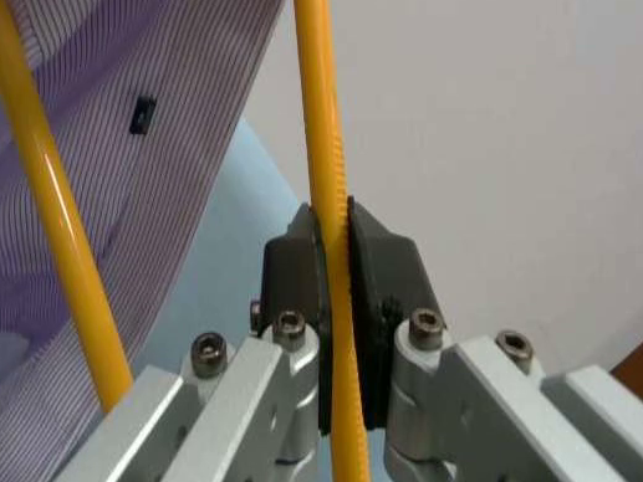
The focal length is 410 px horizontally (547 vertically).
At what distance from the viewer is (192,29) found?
0.487 feet

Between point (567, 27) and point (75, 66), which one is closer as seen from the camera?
point (75, 66)

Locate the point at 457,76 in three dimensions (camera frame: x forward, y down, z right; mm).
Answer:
(542, -163, 177)

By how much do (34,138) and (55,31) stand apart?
3.5 centimetres

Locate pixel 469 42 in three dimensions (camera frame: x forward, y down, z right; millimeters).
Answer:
(536, -194, 192)

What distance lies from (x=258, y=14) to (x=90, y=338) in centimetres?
10.2

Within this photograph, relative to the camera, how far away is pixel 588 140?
0.55 meters

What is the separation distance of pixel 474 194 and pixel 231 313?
0.34 meters

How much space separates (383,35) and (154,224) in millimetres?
448

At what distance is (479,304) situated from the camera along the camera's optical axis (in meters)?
0.58

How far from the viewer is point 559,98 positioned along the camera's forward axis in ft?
1.77

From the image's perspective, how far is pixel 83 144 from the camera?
15.5 cm

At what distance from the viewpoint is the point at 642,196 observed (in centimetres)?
55.2

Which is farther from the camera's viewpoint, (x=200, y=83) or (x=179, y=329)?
(x=179, y=329)

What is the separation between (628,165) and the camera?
0.55 metres

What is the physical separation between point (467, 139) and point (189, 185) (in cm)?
46.8

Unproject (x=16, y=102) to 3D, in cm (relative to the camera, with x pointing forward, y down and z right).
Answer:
(12.4, -3.4, -9.9)

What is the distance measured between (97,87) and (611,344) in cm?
66.4

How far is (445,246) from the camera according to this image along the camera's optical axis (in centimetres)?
57.1

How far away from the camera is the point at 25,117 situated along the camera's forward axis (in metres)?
0.12

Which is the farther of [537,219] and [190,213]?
[537,219]
